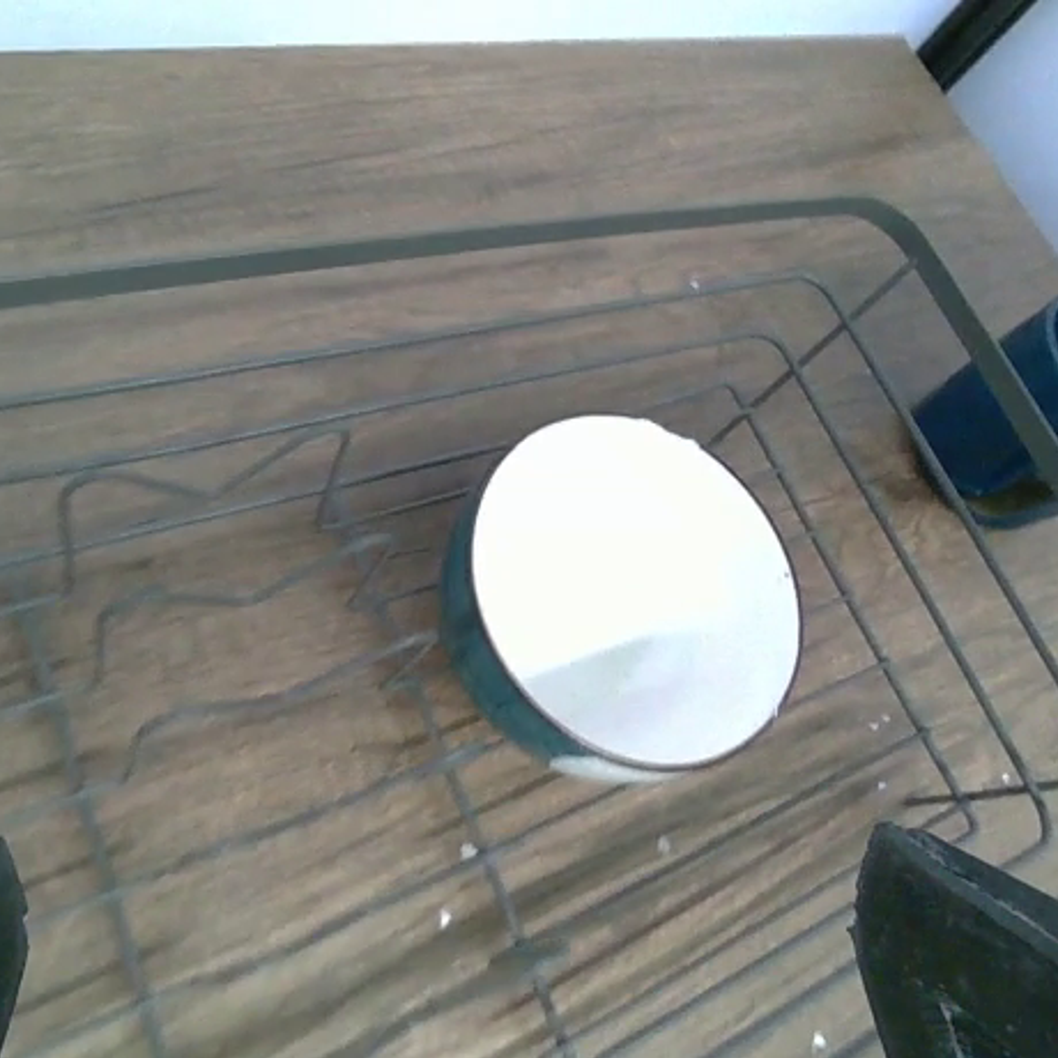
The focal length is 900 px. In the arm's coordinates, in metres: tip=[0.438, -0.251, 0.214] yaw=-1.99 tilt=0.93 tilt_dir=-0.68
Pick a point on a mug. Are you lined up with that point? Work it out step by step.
Mug: pixel (619, 599)
Where the gripper would land if it went straight down: (219, 955)
Gap right in the image ≈ 0.115 m
Gap up in the image ≈ 0.108 m
Image right, in the arm's axes = (cos(yaw), sin(yaw)) = (cos(-1.99), sin(-1.99)) = (-0.407, -0.913)
Image up, in the arm's axes = (-sin(yaw), cos(yaw)) = (0.913, -0.407)
Move = gap right × image right + gap up × image up = 0.115 × (-0.407, -0.913) + 0.108 × (0.913, -0.407) = (0.052, -0.149) m
Target = tip + move = (0.438, -0.251) + (0.052, -0.149) = (0.490, -0.400) m
Length of the move = √(0.052² + (-0.149)²) = 0.158 m
Lined up (within 0.02 m)? 0.158 ≥ 0.02, so no
